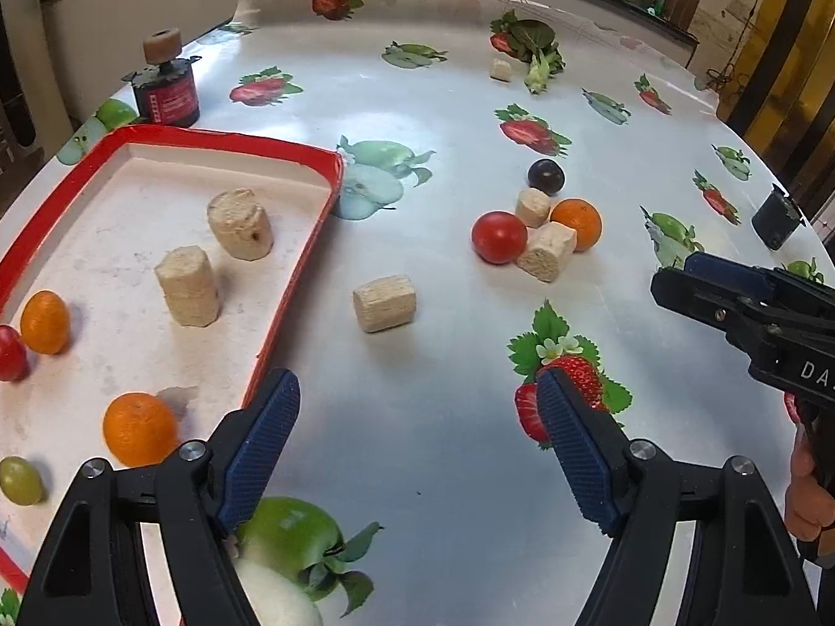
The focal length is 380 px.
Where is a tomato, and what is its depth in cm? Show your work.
Pixel: (499, 235)
Edges: (471, 237), (527, 237)
Apparent size = 527 − 471 = 56 px
True size ≈ 3.4 cm
Distance = focal length × true size ÷ apparent size = 380 × 3.4 ÷ 56 = 23.1 cm
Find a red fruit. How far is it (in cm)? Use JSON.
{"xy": [527, 397], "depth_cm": 18.2}
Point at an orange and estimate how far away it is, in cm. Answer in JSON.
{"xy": [572, 212], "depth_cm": 23.4}
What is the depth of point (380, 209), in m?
0.246
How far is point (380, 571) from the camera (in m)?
0.122
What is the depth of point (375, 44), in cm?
43.1
